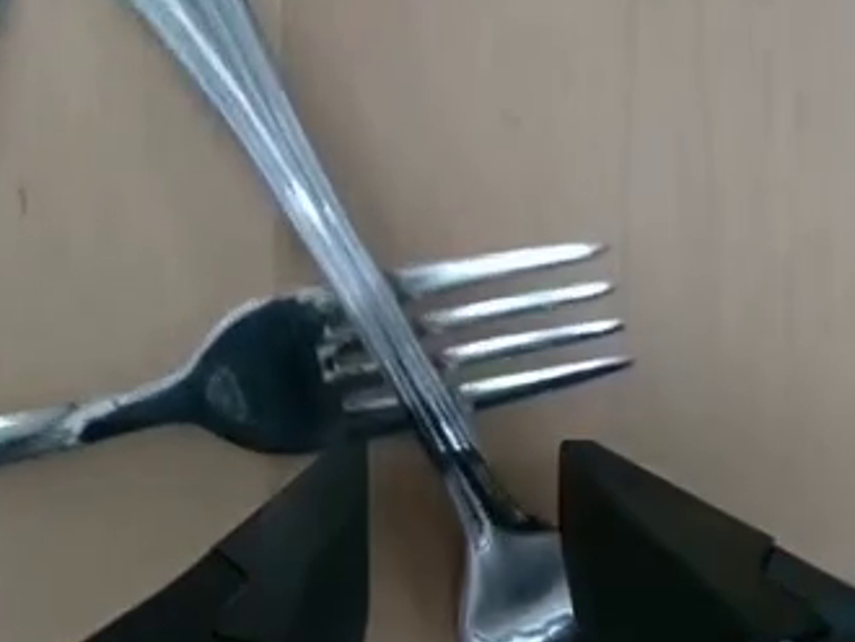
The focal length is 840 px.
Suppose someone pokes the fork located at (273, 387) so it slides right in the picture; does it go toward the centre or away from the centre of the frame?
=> Toward the centre
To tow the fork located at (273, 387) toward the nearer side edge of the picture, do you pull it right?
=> No
